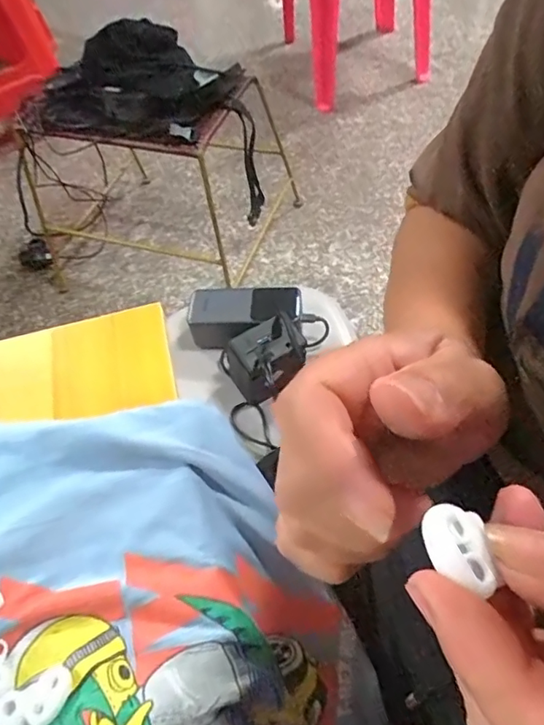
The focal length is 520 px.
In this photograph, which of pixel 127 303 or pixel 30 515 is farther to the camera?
pixel 127 303

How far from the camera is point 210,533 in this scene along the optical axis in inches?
10.17

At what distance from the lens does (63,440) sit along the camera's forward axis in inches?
11.17

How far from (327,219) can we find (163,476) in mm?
992

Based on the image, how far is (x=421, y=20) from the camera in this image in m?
1.510

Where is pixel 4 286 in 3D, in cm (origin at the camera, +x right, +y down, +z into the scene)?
(-59.4, -16.9, 115.0)

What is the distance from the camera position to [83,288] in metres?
1.122

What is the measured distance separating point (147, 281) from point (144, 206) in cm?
25.3

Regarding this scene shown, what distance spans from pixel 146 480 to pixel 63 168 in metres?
1.274

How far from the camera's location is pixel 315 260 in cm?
110.7

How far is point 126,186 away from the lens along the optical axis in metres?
1.306

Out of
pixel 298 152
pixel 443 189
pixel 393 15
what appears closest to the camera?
pixel 443 189

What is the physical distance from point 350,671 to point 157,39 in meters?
0.866

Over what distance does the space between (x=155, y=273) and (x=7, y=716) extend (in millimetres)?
983

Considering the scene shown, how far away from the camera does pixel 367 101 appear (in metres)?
1.506

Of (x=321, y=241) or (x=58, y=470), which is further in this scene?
(x=321, y=241)

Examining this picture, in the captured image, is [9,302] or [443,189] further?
[9,302]

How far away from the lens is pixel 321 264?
1100 mm

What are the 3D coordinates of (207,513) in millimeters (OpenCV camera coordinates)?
(-33, 77, 266)

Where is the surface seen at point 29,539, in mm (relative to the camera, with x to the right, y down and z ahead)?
(-122, 89, 261)

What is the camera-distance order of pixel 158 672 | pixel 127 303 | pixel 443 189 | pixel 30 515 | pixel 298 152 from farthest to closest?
pixel 298 152 > pixel 127 303 > pixel 443 189 > pixel 30 515 > pixel 158 672

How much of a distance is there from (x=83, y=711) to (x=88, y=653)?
23 millimetres

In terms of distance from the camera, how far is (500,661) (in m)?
0.104
